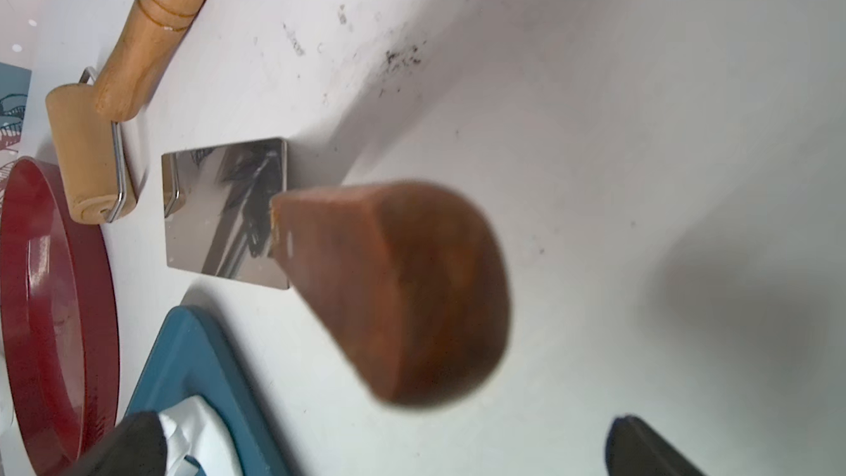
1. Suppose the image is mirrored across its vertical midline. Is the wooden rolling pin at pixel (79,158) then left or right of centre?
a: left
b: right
b
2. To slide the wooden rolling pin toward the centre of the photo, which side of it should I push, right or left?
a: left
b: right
a
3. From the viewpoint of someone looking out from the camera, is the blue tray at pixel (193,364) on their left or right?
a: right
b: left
b
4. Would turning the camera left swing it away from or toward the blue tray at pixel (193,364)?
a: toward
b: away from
a
